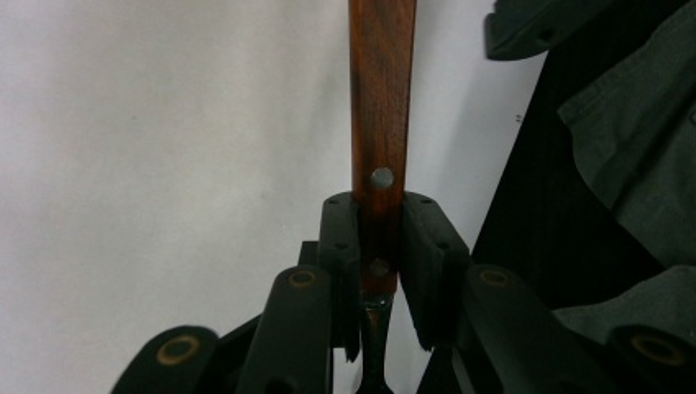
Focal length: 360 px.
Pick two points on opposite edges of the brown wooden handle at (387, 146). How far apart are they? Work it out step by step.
Actual size ≈ 1.2 cm
Endpoints: (353, 146), (406, 146)
Size in pixels = 406 - 353 = 53 px
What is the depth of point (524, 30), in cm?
7.2
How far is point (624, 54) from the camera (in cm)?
19.4
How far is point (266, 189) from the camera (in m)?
0.141
